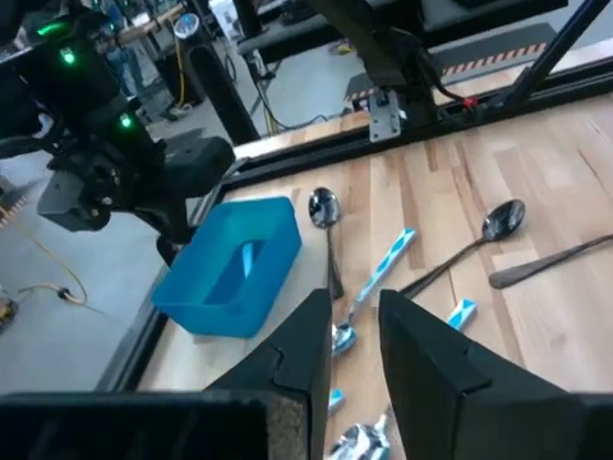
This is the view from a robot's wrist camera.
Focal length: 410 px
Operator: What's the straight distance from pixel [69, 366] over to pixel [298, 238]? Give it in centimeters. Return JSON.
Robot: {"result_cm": 186}
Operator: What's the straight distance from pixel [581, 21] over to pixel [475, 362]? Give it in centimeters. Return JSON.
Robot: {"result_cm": 64}
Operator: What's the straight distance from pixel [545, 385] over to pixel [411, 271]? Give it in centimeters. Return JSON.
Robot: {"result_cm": 40}
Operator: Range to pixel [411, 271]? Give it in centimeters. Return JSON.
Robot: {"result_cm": 45}
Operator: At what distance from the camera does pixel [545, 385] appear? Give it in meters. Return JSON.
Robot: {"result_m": 0.06}
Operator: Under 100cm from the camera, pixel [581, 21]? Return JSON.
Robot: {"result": true}
